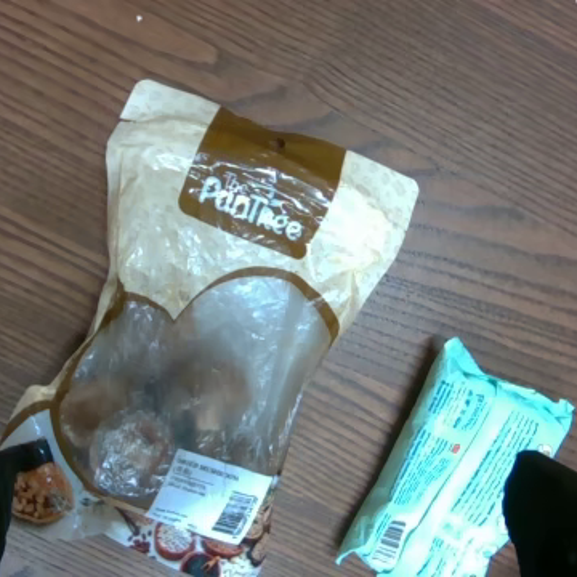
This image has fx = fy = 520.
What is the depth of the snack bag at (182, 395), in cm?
24.8
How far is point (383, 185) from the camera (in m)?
0.268
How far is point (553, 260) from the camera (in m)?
0.286
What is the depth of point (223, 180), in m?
0.248
